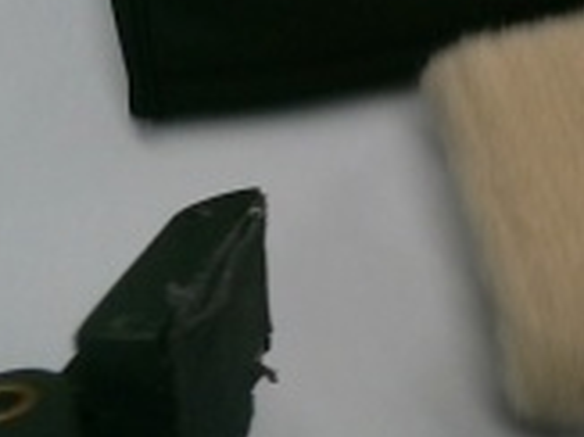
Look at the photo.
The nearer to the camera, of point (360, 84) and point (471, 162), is point (471, 162).
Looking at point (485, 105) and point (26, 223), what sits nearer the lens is point (485, 105).
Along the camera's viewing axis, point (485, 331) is 14 centimeters out.
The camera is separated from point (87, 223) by 17 centimeters.
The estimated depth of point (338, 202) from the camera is 16 centimeters.
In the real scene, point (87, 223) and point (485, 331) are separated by 8 centimeters, point to point.
